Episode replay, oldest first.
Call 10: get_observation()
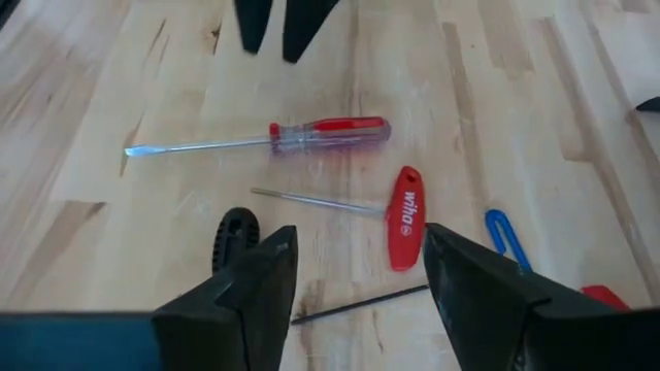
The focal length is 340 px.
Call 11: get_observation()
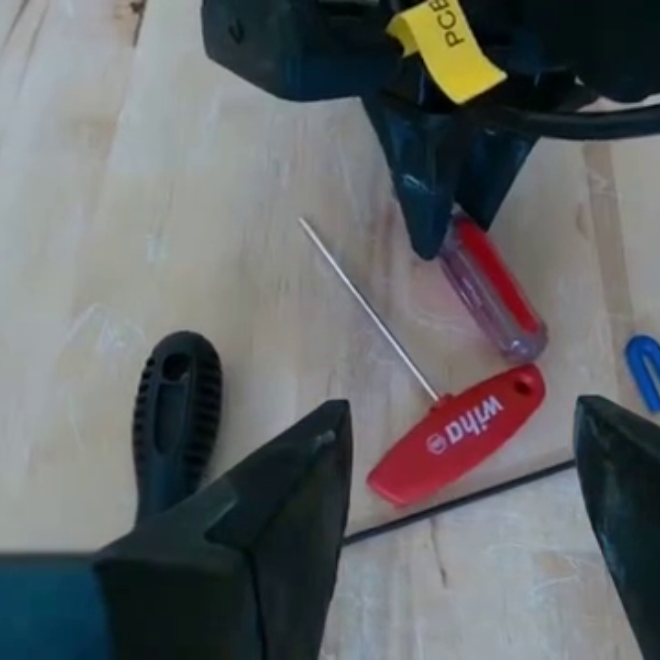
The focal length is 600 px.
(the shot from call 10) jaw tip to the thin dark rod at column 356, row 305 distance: 12.4 centimetres.
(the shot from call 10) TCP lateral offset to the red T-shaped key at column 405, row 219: 4.2 centimetres to the right.
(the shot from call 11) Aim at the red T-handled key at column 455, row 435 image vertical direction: Down.
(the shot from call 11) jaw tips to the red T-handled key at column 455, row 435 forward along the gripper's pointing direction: 9.0 centimetres.
